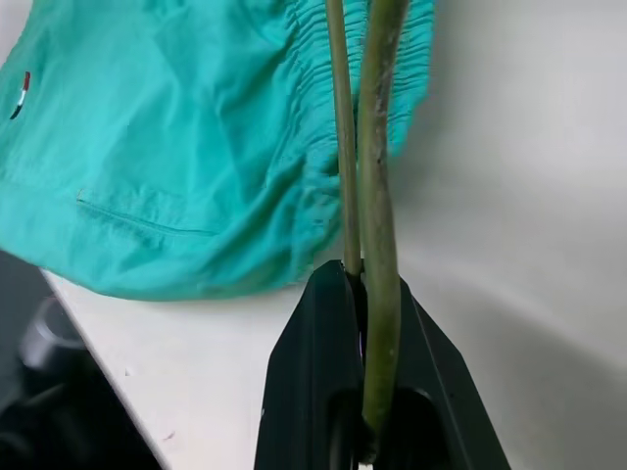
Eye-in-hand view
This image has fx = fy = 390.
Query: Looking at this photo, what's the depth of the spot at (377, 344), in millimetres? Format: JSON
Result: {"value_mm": 63}
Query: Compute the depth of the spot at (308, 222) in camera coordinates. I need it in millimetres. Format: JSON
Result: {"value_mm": 118}
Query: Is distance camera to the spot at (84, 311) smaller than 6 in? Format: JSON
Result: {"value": false}
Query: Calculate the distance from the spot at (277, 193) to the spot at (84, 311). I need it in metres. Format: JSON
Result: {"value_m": 0.143}
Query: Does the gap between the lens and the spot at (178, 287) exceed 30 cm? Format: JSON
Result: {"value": false}
